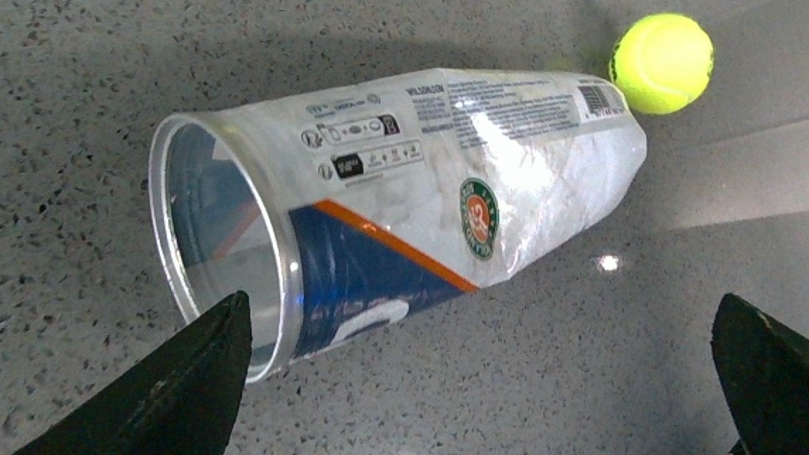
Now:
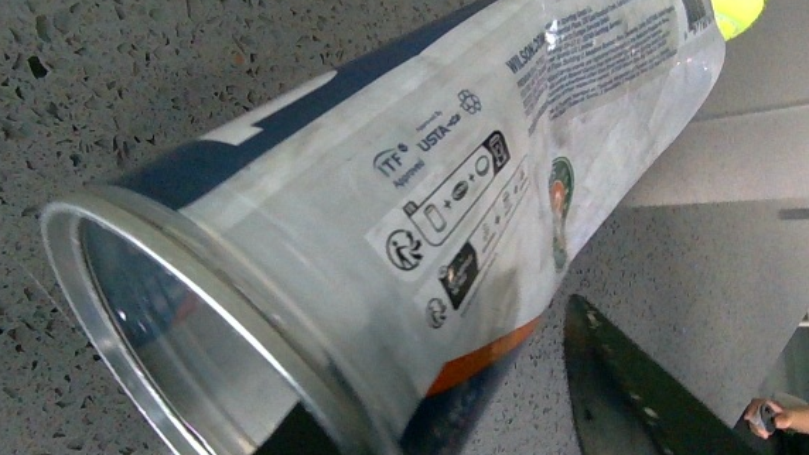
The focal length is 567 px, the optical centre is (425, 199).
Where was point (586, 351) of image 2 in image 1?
on the gripper
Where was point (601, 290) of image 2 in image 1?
[596, 316]
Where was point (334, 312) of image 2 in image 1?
moved
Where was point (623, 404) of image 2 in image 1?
on the gripper
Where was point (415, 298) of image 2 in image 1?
moved
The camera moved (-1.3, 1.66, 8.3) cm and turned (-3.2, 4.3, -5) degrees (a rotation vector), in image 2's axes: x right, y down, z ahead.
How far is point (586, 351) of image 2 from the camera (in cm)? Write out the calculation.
Match in image 1: it moves with the camera, so can't triangulate
Depth ≈ 9.0 cm
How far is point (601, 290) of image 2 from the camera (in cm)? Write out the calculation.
Match in image 1: (596, 316)
Lens distortion: small
With the camera's turn undone = (596, 316) rotated by (3.2, -4.3, 5) degrees = (540, 294)
Parallax in x = 540 - 601 = -61 px
Pixels from centre = 540 - 425 = 115 px
Depth = (focal length × move right - pixels from centre × move ahead) / parallax = (567 × (-1.3) - 115 × 8.3) / (-61) = (-737.1 - 954.5) / (-61) = -1691.6 / (-61) = 27.7 cm
